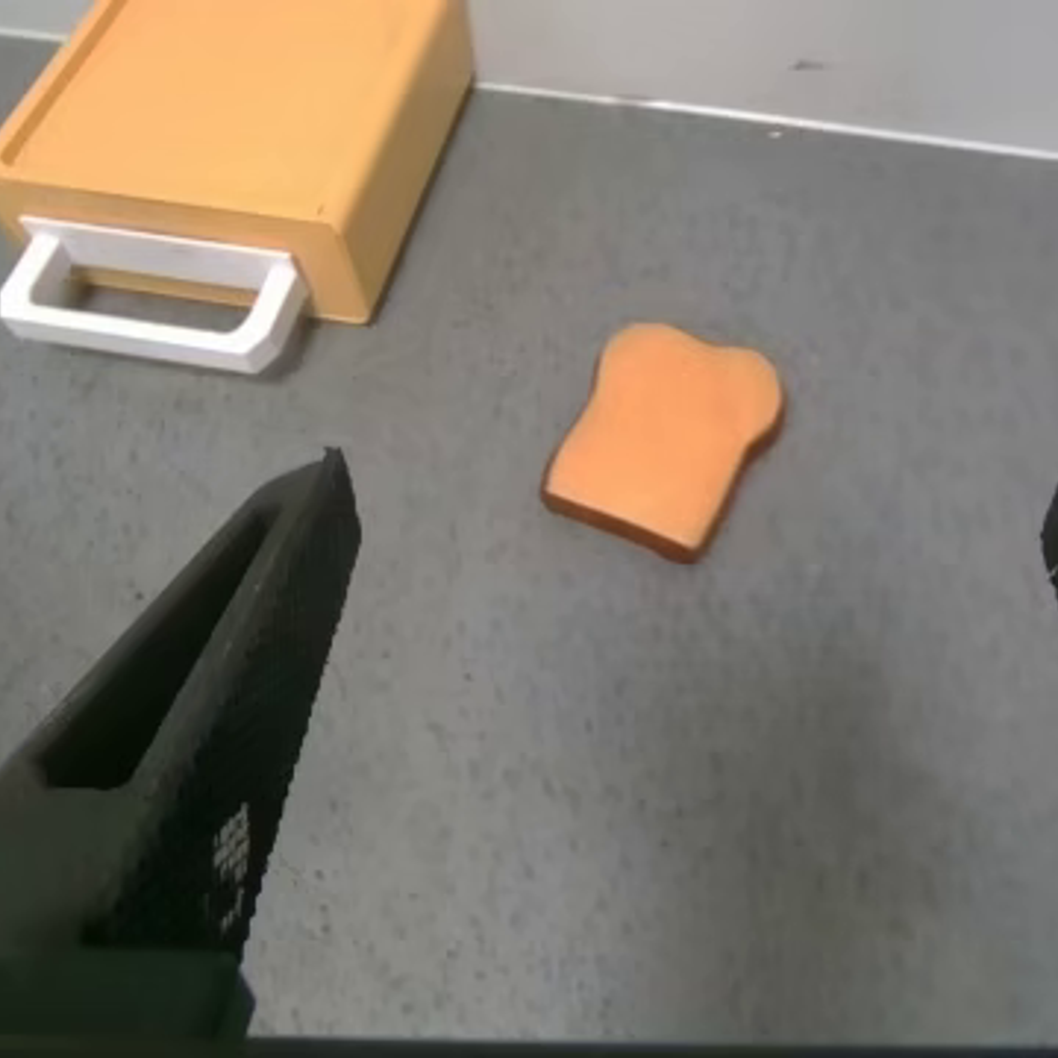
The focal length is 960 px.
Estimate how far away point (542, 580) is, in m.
0.45
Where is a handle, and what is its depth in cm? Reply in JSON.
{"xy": [69, 245], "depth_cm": 49.6}
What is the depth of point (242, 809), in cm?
8.9
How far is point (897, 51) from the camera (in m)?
0.55
